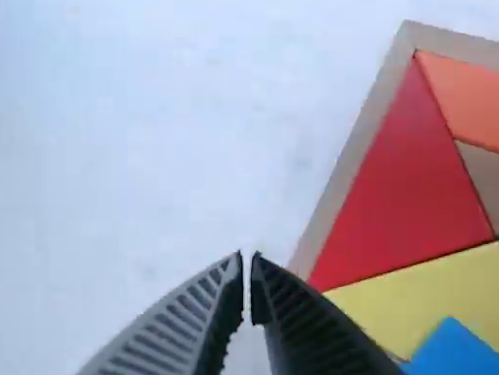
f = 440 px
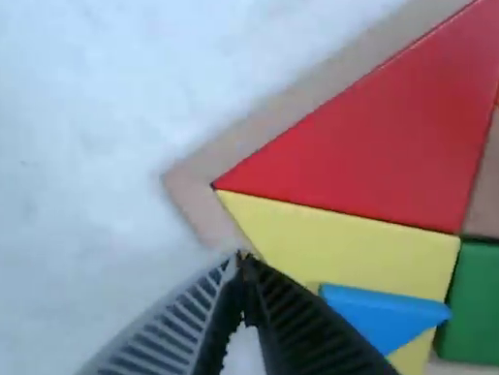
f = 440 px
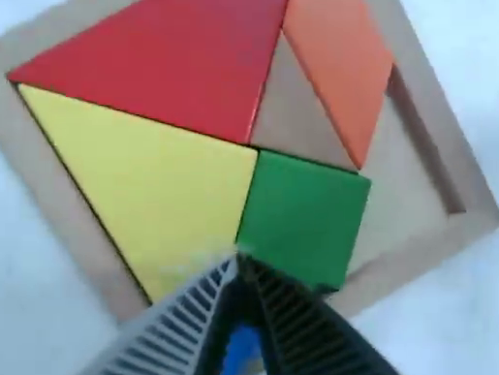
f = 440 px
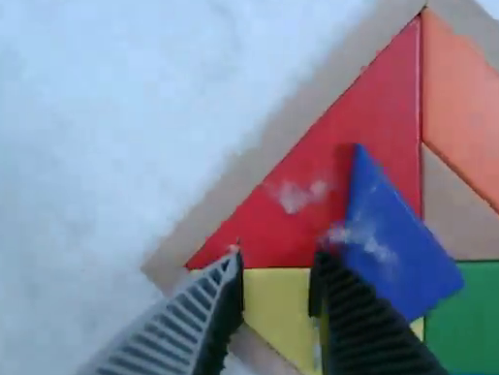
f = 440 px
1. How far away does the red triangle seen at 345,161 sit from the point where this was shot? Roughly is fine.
Maybe 115 millimeters.
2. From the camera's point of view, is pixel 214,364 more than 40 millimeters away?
yep
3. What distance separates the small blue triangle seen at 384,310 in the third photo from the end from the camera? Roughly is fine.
Around 115 millimeters.
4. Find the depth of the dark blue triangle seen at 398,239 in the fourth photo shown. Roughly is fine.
It's about 115 millimeters away.
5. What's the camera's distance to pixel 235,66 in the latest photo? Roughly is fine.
Maybe 115 millimeters.
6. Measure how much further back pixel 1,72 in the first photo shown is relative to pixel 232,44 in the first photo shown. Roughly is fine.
My estimate is 49 millimeters.
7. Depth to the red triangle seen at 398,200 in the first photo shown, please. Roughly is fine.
Somewhere near 143 millimeters.
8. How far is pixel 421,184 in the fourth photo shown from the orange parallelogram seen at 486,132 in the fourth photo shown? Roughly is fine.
About 20 millimeters, straight-line.
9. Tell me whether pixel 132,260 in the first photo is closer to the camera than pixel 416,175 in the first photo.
nope
